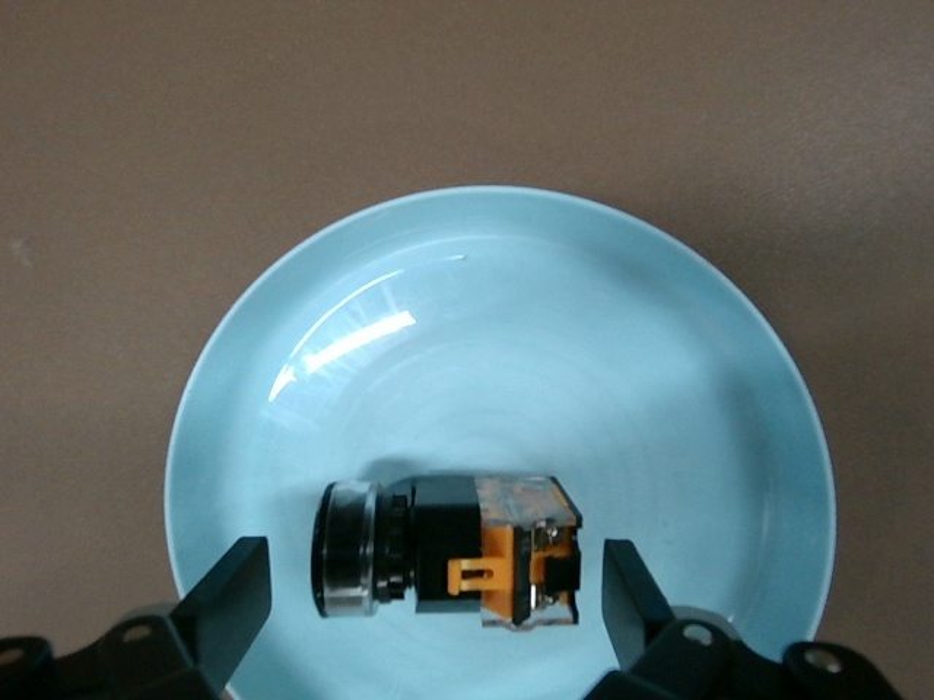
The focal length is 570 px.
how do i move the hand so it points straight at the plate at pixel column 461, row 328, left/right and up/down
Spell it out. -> right by one centimetre, up by seven centimetres
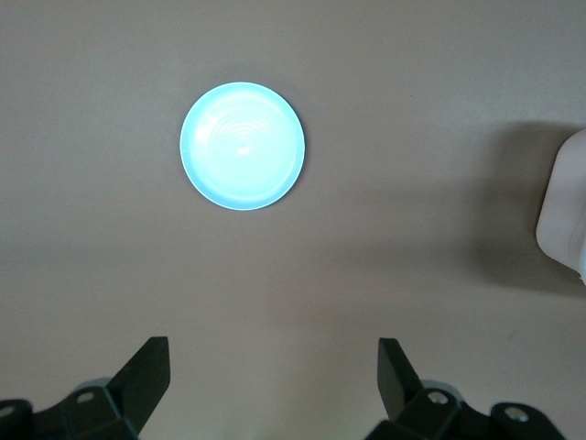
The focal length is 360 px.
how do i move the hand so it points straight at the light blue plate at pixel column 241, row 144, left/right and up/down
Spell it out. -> left by seven centimetres, up by fifteen centimetres
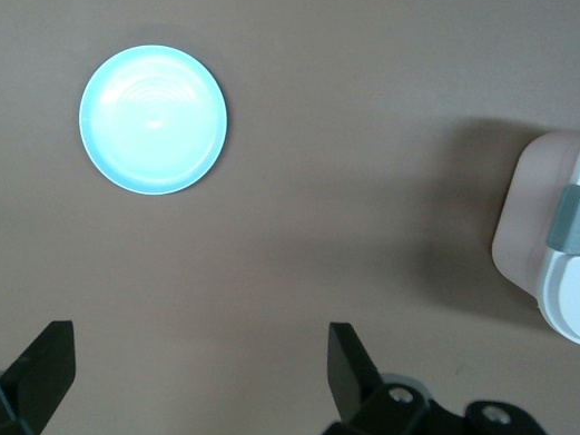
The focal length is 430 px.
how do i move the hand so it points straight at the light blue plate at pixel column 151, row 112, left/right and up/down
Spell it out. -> left by nine centimetres, up by twelve centimetres
